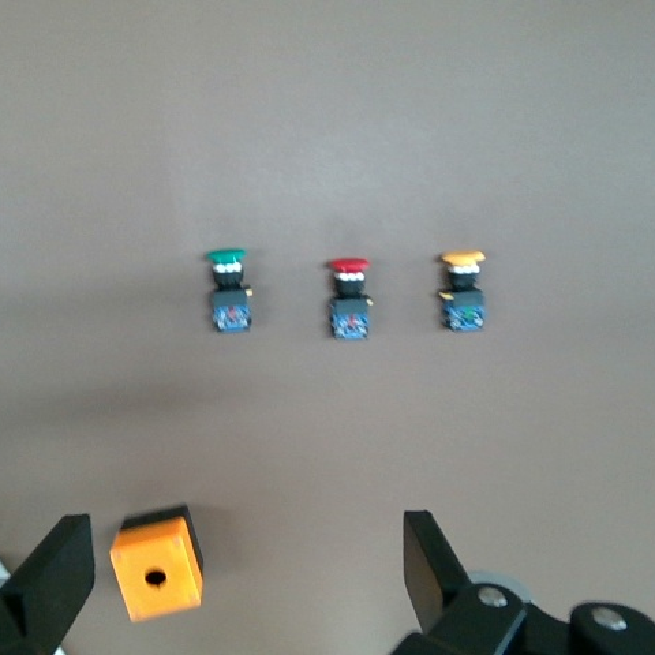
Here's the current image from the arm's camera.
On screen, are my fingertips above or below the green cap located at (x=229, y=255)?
below

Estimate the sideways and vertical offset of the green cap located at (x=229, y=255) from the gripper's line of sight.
3.6 cm left, then 9.0 cm up

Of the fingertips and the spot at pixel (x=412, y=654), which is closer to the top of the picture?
the fingertips

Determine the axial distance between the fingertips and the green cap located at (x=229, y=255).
34.8 cm

